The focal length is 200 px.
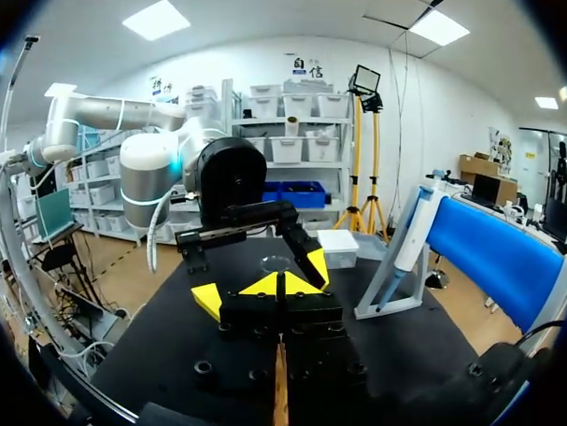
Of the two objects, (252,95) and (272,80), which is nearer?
(252,95)

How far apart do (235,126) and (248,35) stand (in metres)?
1.34

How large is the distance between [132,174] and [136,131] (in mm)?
2316

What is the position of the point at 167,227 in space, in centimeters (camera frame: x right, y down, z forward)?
(-131.6, 18.0, 196.8)

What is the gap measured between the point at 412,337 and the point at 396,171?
2.42 m

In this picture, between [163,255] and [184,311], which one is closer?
[184,311]

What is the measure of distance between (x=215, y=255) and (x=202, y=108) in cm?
168.2

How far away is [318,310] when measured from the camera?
0.08 metres

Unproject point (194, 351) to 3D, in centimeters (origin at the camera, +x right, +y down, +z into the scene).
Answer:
(-15.7, 25.2, 26.2)

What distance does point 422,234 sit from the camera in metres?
0.21

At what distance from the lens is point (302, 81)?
193.8cm

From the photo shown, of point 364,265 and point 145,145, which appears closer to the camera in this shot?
point 145,145

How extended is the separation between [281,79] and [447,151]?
8.499ft

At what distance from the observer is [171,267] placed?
1.74 m

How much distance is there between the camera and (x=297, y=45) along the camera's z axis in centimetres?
177.5

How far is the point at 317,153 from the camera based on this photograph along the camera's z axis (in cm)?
171.1

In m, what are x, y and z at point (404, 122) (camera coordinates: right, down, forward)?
(1.592, -1.151, 2.018)

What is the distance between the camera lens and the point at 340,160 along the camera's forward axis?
2.09 m

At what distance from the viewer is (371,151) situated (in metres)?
2.13

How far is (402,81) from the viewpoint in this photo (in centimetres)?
184.0

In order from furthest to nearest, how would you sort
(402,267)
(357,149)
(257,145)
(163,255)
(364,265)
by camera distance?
(163,255) → (257,145) → (357,149) → (364,265) → (402,267)

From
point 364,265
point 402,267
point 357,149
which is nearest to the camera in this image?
point 402,267

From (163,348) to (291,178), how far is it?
2.21m
